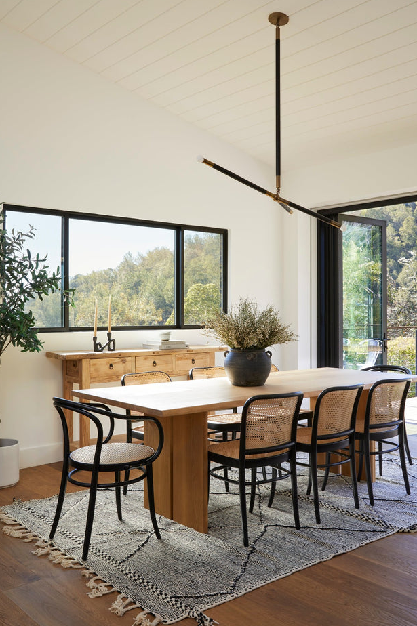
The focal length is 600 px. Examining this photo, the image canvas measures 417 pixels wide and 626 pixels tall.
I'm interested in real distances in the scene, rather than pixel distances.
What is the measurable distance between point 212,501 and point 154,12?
10.9ft

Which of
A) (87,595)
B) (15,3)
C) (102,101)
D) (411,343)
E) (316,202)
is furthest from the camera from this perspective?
(411,343)

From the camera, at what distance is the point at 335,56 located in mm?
4299

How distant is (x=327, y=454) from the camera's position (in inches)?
160

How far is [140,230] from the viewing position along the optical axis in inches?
221

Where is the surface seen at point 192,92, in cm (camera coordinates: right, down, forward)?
(-13, -191, 517)

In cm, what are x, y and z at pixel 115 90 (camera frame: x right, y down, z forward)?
(-81, -195, 523)

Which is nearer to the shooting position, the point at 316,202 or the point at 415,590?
the point at 415,590

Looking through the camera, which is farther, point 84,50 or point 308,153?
point 308,153

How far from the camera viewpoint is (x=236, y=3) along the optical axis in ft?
12.7

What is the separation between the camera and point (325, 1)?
371 cm

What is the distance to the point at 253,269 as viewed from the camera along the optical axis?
637 cm

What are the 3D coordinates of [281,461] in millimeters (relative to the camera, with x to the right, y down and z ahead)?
(400, 811, 3279)

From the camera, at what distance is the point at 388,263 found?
1154 cm

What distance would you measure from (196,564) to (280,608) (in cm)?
53

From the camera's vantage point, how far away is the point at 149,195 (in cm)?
554

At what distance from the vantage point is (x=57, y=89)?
16.0 ft

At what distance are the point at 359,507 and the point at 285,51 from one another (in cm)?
317

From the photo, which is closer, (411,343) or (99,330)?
(99,330)

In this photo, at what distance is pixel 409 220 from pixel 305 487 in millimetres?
8607

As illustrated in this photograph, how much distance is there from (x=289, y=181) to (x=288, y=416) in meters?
3.81

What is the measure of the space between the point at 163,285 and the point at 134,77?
1891 millimetres

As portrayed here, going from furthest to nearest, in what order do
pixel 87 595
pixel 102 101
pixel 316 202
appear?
pixel 316 202, pixel 102 101, pixel 87 595
